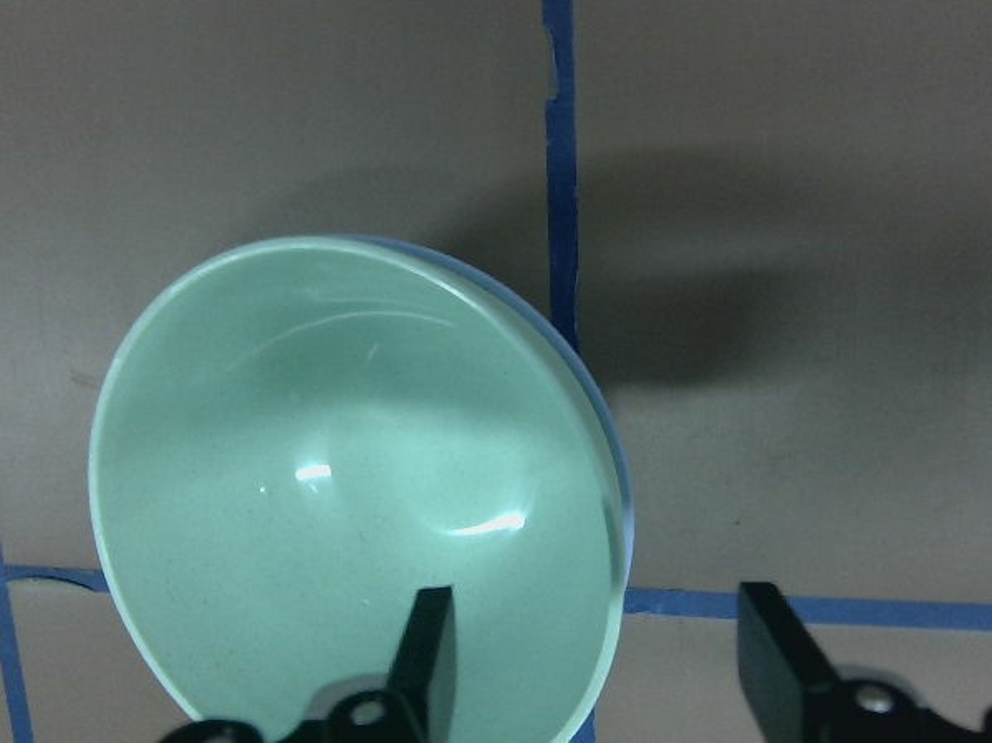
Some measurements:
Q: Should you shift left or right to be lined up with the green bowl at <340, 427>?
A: Left
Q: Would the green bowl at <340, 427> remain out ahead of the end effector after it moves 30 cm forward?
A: No
